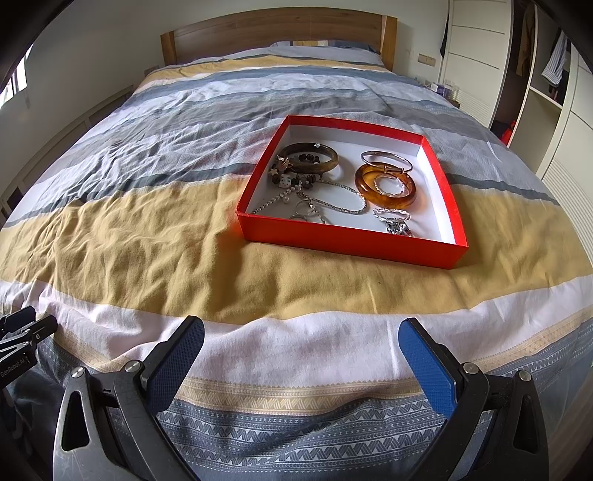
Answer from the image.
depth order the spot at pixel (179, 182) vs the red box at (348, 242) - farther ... spot at pixel (179, 182)
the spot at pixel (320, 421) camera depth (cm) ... 10.9
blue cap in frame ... No.
